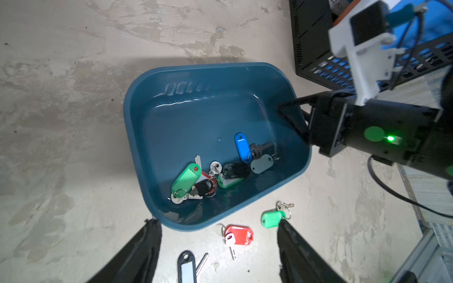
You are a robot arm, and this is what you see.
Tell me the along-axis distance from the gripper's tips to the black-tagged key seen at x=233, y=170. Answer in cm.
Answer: 13.3cm.
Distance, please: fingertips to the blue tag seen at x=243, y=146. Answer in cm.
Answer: 17.2cm.
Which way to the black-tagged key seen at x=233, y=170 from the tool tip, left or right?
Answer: Right.
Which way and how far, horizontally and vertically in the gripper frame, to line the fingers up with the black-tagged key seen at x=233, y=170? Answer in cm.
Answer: Right: 2.1cm and down: 6.3cm.
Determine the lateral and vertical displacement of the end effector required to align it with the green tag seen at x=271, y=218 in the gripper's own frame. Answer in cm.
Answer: Right: 8.4cm and down: 14.0cm.
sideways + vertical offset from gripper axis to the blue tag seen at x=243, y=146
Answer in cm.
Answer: Right: 3.8cm and down: 4.2cm.
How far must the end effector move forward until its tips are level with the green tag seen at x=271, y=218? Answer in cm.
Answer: 11.2cm.
